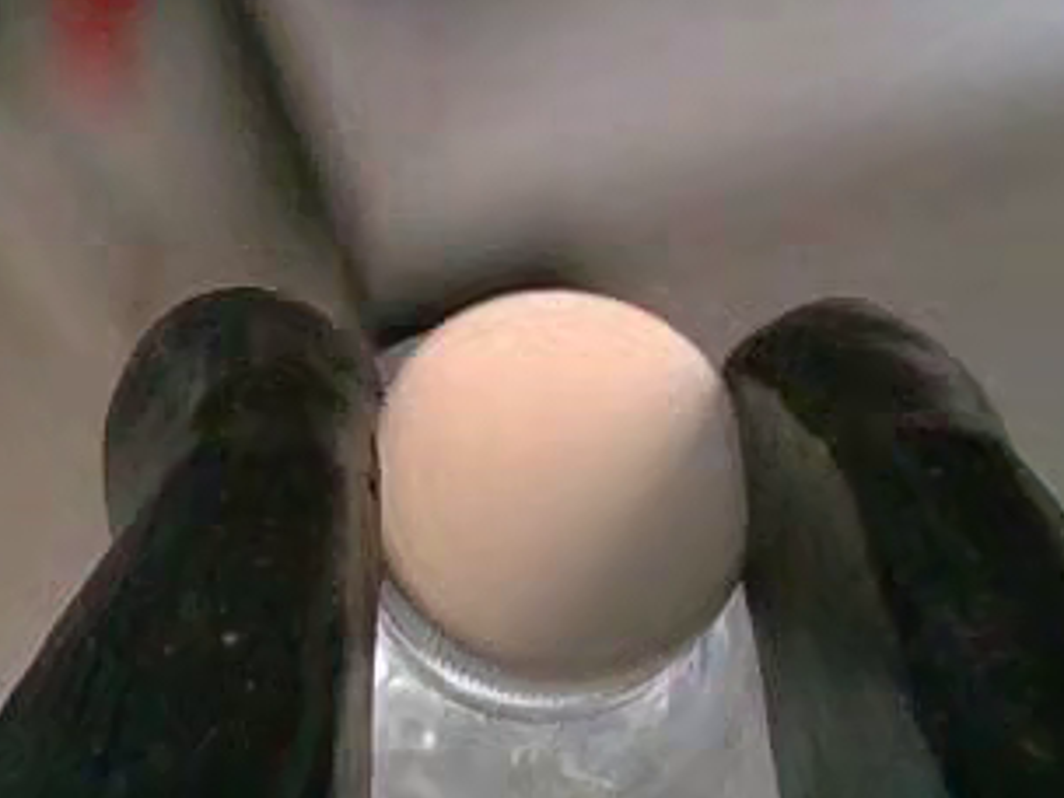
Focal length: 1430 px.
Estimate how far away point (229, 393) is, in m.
0.09
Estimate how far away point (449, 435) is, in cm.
9.4
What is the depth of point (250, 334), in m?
0.09
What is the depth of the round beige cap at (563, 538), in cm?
9.9
